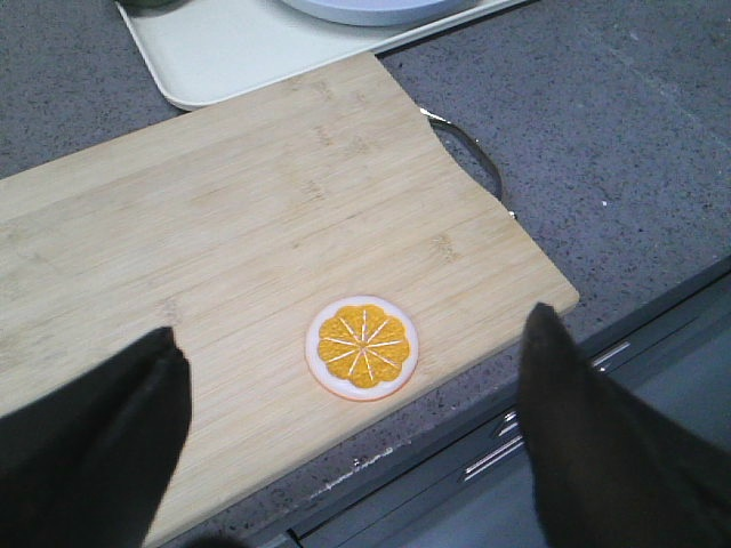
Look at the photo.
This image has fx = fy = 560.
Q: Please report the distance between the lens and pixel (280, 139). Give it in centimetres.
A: 37 centimetres.
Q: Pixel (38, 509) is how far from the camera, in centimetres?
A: 7 centimetres.
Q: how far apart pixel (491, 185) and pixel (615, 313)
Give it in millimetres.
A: 109 millimetres.
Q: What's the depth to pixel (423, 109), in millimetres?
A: 401 millimetres.
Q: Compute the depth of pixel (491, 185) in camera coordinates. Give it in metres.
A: 0.37 metres.
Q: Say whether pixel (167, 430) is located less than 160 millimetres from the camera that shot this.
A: Yep.
